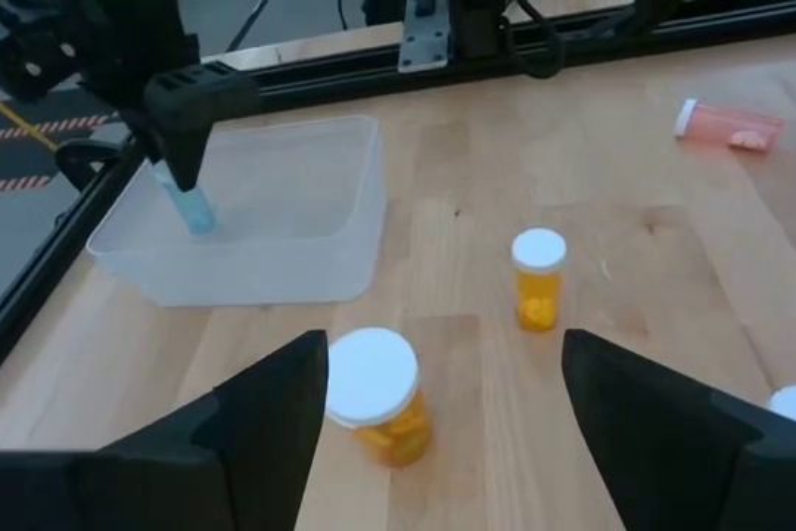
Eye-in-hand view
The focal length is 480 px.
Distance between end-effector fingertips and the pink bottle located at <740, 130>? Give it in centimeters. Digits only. 34
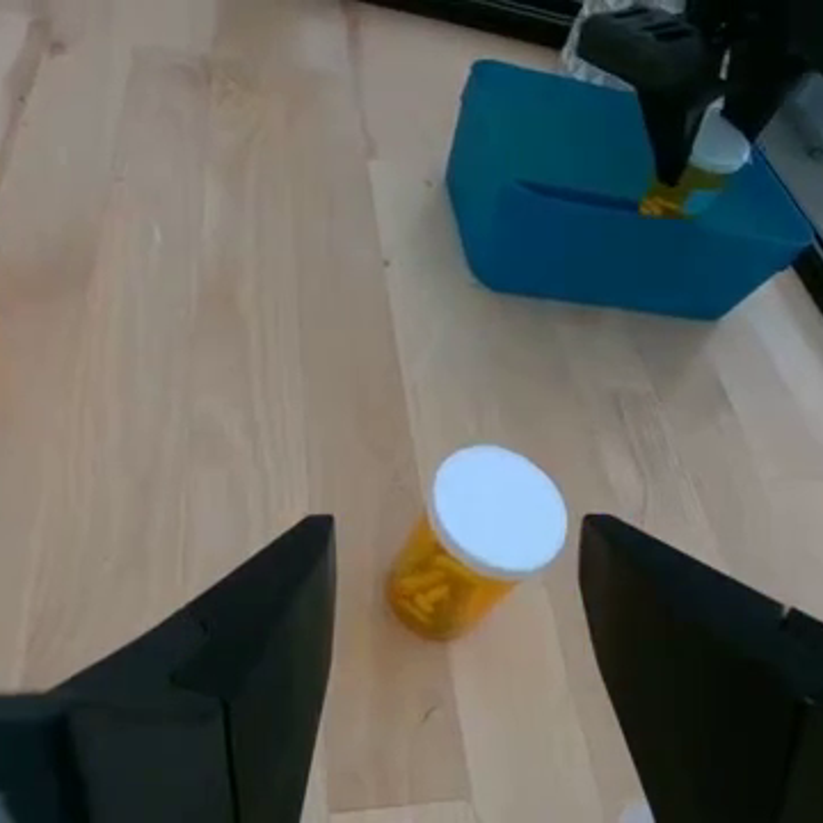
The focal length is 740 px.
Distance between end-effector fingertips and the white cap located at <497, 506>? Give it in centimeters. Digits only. 12
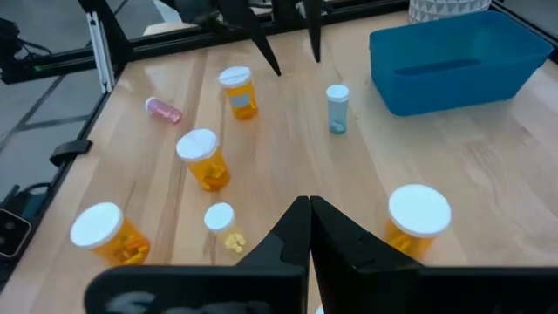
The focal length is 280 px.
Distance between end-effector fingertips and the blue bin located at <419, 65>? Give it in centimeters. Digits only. 43
